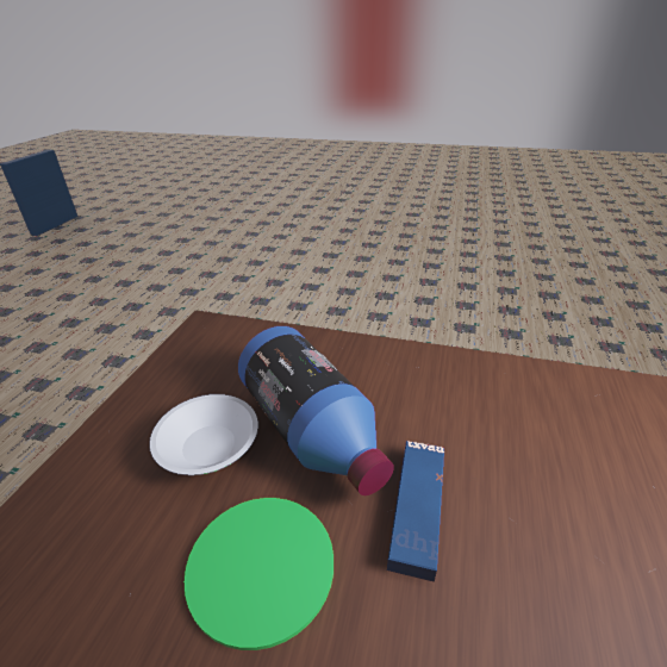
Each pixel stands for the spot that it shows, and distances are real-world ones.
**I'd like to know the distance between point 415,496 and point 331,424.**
0.077 meters.

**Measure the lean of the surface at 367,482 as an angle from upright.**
1 degree.

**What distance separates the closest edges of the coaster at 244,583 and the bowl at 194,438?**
0.028 meters.

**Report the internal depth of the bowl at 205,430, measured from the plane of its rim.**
0.017 meters.

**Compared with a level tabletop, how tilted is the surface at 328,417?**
40 degrees.

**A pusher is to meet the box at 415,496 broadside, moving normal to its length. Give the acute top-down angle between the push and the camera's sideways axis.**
15 degrees.

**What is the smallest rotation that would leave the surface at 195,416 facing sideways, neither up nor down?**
47 degrees.

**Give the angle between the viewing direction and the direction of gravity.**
55 degrees.

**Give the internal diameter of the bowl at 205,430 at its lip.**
0.075 meters.

